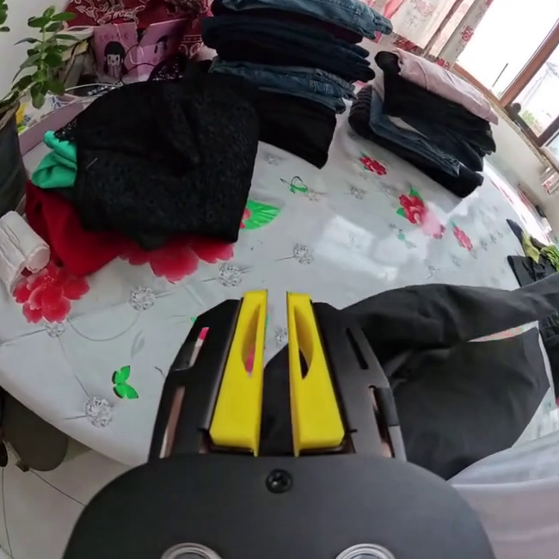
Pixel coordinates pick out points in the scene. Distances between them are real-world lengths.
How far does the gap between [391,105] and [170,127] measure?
0.607 meters

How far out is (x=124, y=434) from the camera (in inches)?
8.22

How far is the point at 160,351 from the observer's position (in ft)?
0.878

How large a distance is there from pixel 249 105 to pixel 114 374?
493 millimetres

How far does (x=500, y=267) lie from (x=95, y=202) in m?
1.065

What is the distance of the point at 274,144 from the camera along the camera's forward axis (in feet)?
1.748

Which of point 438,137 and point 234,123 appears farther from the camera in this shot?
point 438,137

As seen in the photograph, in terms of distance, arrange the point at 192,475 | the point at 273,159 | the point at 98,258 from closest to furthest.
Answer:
the point at 192,475 < the point at 98,258 < the point at 273,159

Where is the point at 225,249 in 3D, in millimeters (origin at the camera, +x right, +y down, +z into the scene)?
(-82, -46, 362)

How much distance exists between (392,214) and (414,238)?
0.078 m

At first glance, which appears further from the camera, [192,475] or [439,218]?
[439,218]

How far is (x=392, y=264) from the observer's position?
45.2 centimetres

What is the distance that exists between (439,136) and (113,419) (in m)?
0.972

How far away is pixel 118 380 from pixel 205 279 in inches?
6.98

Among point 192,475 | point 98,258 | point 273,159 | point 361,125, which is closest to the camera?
point 192,475

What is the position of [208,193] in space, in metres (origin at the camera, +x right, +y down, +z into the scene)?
(-0.100, -0.120, 0.321)

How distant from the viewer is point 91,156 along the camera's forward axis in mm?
229

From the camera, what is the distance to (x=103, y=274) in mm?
293

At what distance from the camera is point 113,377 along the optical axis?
0.770 ft

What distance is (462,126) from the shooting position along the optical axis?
0.510 metres

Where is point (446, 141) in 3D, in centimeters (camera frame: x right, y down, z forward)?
(50.9, -43.4, 56.9)

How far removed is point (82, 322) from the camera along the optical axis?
253 mm

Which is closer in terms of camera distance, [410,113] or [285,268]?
[285,268]
